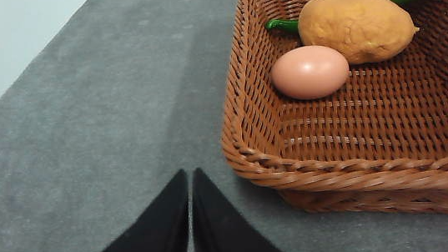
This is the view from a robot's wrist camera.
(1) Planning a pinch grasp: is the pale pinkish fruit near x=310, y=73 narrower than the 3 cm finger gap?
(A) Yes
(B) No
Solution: (B) No
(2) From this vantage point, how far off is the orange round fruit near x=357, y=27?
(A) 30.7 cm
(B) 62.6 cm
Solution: (A) 30.7 cm
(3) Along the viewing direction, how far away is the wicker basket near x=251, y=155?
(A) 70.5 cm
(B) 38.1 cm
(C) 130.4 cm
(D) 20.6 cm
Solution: (D) 20.6 cm
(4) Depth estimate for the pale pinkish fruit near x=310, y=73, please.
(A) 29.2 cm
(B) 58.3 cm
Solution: (A) 29.2 cm
